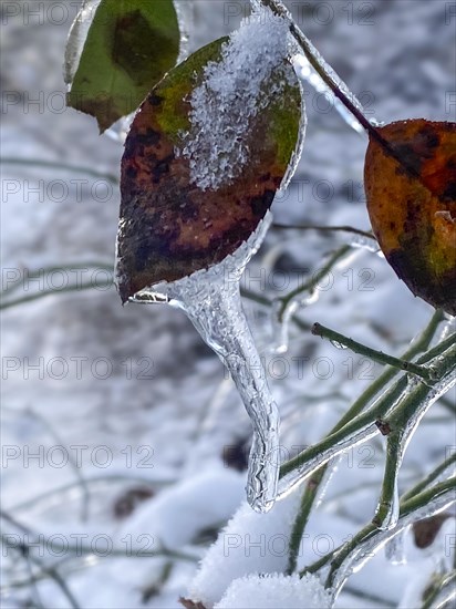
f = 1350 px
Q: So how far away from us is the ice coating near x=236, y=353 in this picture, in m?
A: Around 0.195 m.
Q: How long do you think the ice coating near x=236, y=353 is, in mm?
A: Around 35 mm.
